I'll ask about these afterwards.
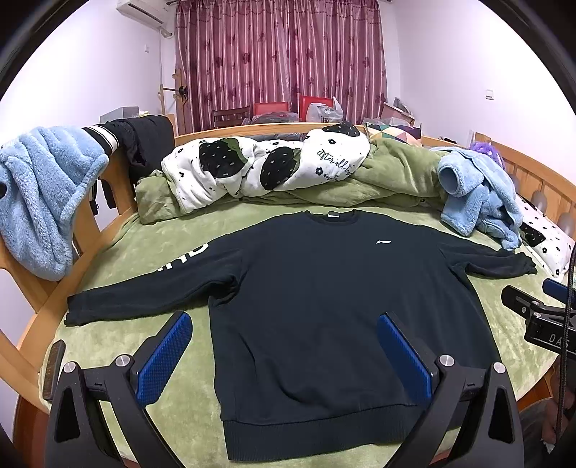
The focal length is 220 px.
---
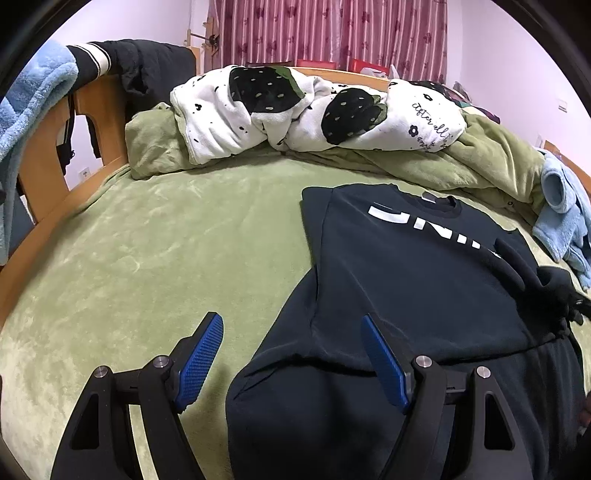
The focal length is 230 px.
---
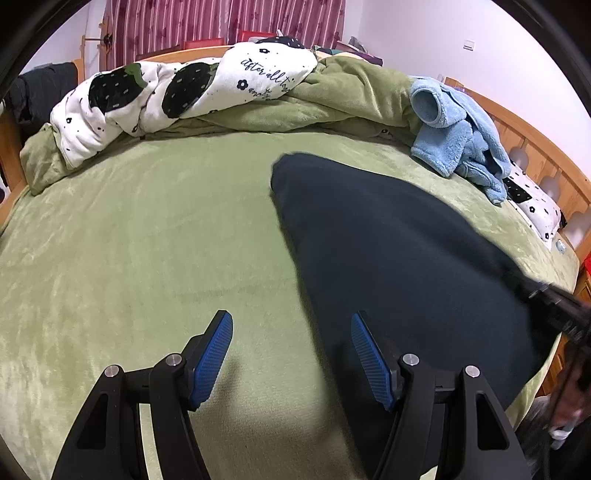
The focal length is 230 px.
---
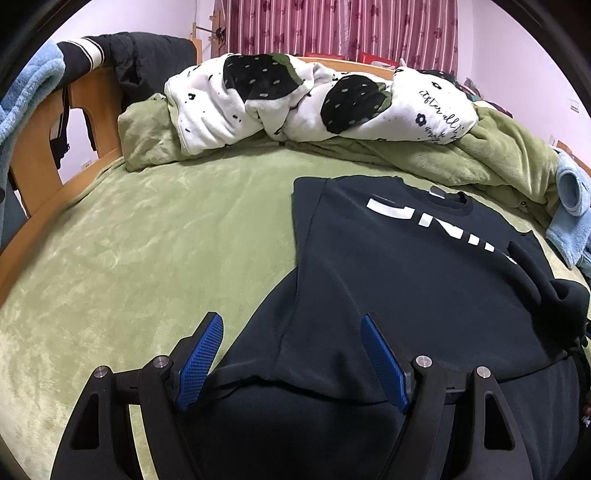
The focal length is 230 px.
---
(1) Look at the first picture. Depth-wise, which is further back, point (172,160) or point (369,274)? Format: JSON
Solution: {"estimate": "point (172,160)"}
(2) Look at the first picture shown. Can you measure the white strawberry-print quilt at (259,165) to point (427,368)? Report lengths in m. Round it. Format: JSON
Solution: {"estimate_m": 0.76}
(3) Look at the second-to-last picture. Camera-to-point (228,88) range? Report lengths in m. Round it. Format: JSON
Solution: {"estimate_m": 0.39}
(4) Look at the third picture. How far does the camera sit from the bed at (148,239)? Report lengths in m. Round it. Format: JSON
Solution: {"estimate_m": 0.24}
